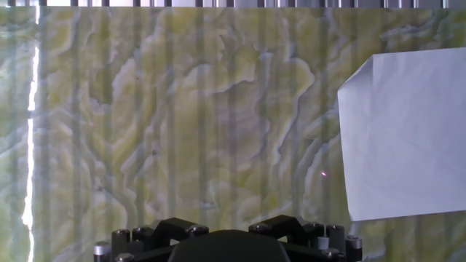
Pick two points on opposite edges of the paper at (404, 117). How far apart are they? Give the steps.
Actual size ≈ 21.0 cm
Edges: (400, 53), (412, 215)
Apparent size = √((412 − 400)² + (215 − 53)²) = 162 px
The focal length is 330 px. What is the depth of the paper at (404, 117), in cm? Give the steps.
Distance from the camera = focal length × actual size / apparent size = 330 × 21.0 / 162 = 42.8 cm
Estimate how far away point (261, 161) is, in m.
0.425
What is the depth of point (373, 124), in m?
0.426
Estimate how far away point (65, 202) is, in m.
0.420
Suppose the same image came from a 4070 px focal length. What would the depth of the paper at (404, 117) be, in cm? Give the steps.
Distance from the camera = focal length × actual size / apparent size = 4070 × 21.0 / 162 = 527.6 cm
